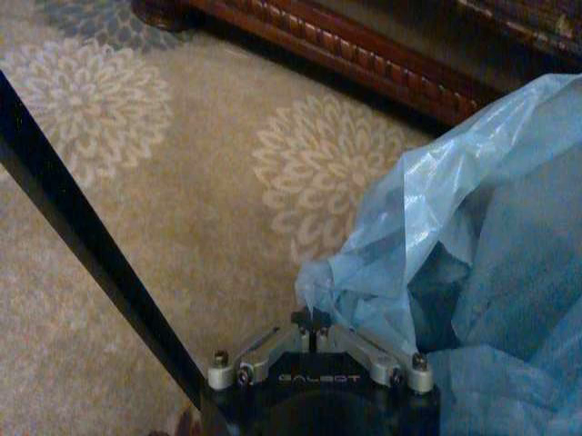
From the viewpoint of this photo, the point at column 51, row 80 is 552 mm away.
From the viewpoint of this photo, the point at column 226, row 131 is 611 mm away.
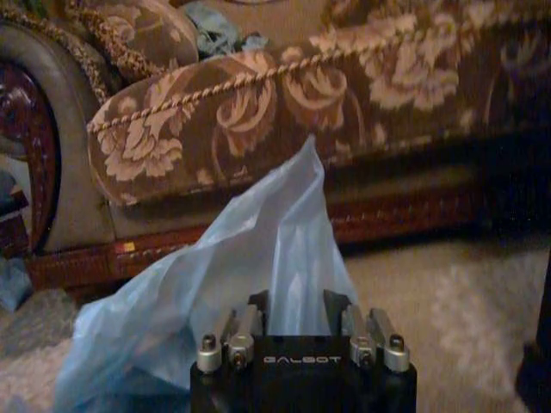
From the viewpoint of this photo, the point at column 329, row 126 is 605 mm away.
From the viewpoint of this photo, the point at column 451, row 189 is 729 mm away.
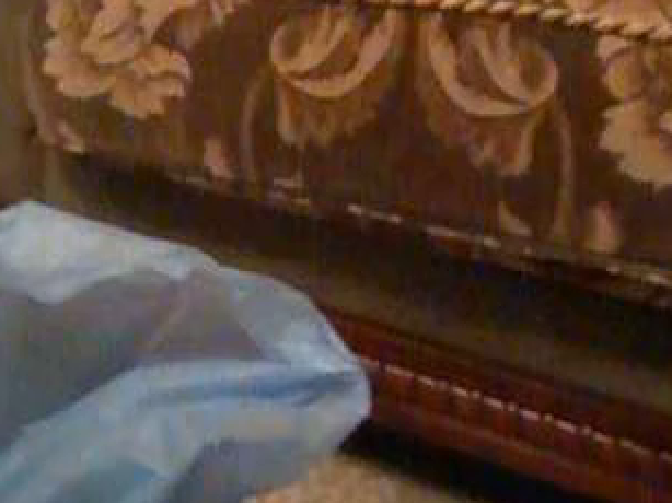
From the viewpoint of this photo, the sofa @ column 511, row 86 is 660 mm away.
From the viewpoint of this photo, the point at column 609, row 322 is 725 mm away.
